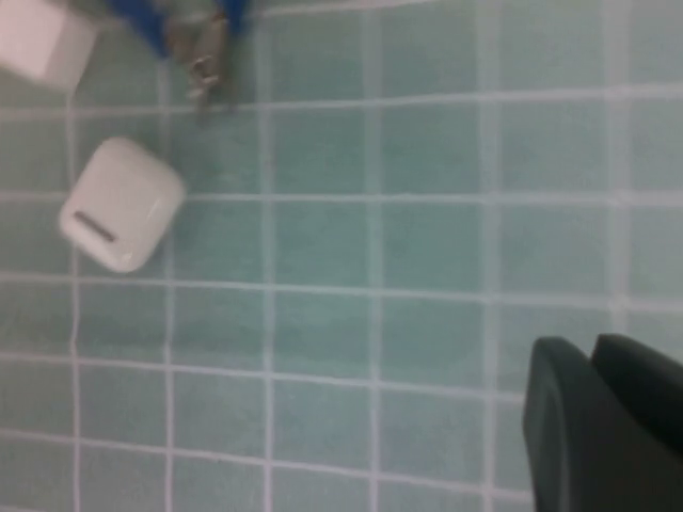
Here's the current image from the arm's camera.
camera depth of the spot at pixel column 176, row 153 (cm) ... 29.1
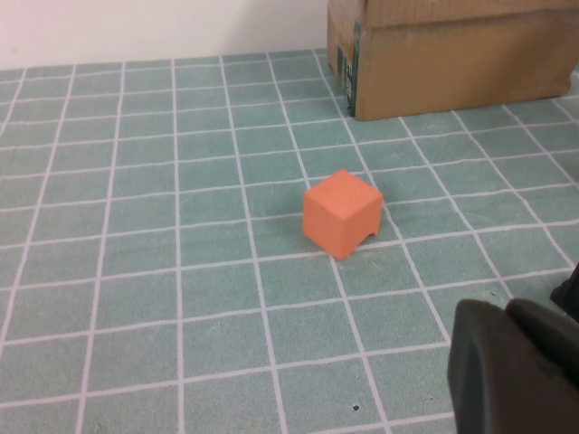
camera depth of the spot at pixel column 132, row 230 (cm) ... 37.4
